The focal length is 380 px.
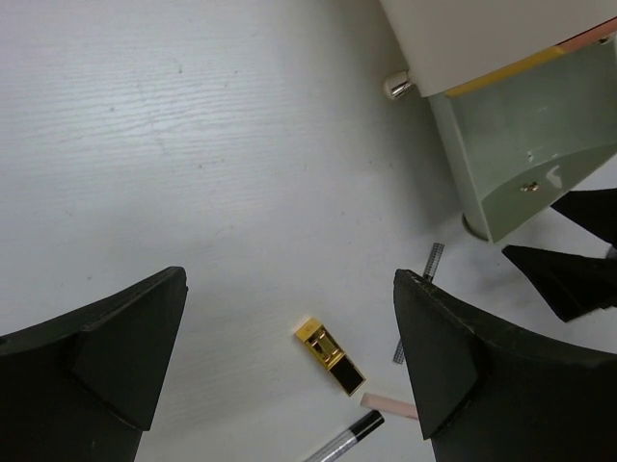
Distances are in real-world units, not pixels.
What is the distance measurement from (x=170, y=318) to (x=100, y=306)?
3.6cm

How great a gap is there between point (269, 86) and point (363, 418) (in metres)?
0.324

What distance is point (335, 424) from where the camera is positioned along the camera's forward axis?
0.364 meters

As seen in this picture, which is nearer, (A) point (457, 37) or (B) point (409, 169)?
(A) point (457, 37)

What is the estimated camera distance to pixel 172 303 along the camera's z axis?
0.137 meters

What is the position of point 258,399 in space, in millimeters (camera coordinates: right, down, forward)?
(-37, 146, 332)

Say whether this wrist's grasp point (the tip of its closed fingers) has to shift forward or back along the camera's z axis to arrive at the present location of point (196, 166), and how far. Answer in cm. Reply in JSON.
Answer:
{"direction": "forward", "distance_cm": 14.8}

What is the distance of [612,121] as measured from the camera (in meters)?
0.374

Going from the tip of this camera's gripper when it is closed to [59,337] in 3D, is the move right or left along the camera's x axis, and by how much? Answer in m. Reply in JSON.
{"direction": "left", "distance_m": 0.045}

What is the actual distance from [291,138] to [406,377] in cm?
26.9

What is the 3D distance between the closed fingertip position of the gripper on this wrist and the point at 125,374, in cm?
6.7

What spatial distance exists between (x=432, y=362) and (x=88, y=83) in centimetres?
28.5

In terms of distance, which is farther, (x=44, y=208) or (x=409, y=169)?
(x=409, y=169)

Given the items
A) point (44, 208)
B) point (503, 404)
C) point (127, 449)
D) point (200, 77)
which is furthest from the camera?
point (200, 77)

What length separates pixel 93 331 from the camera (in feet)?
0.280

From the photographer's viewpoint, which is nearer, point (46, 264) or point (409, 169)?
point (46, 264)

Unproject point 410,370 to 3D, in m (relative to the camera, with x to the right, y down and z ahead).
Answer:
(0.037, 0.046, 0.127)

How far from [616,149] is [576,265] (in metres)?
0.160

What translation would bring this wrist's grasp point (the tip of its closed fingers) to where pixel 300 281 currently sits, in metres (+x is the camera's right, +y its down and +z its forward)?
(0.004, 0.025, 0.190)

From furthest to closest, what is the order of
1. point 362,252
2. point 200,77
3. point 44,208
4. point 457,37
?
point 362,252 → point 200,77 → point 44,208 → point 457,37

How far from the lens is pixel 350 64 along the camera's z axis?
0.343 m

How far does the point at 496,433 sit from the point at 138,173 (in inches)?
10.91

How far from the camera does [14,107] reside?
0.250 m

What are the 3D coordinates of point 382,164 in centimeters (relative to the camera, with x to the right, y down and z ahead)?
(7.8, -6.8, 36.3)

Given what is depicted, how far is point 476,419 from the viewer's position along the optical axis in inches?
3.12

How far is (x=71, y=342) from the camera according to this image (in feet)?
0.257

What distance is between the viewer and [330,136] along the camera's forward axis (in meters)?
0.340
